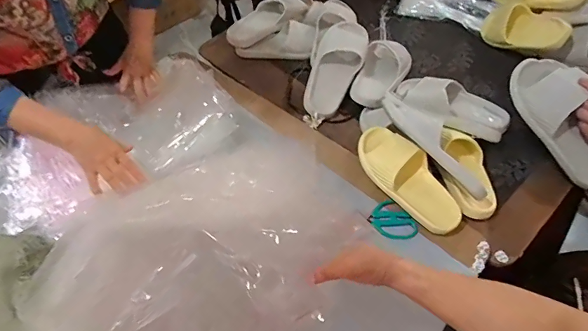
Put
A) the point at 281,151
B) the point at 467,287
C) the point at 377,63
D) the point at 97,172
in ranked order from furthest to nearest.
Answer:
the point at 377,63 → the point at 281,151 → the point at 97,172 → the point at 467,287

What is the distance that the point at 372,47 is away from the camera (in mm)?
1068

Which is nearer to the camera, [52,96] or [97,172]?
[97,172]

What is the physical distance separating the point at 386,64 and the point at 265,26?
0.396 m

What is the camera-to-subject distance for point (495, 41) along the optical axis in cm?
113.3

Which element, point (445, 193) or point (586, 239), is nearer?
point (445, 193)

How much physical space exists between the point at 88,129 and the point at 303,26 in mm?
670

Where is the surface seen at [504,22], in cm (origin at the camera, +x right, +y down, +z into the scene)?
(58.2, -39.6, 108.8)

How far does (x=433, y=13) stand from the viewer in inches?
49.33

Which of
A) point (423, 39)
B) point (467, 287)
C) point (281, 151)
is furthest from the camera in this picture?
point (423, 39)

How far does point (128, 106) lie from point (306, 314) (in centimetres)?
67.6

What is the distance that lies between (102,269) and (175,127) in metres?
0.615

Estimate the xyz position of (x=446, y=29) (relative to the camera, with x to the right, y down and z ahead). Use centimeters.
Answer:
(47.3, -42.1, 121.7)

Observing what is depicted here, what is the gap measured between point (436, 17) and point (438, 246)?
2.702ft

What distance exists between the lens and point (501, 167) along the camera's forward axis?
85.1cm

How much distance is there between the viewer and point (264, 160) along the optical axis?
0.841 meters

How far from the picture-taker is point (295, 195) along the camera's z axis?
0.807 metres

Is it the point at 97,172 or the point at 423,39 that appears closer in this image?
the point at 97,172

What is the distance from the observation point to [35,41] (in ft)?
2.762

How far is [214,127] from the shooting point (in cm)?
86.8

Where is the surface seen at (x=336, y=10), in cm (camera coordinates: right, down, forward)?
(12.1, -44.1, 111.5)

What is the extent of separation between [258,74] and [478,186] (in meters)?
0.670

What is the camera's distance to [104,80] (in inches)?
39.78
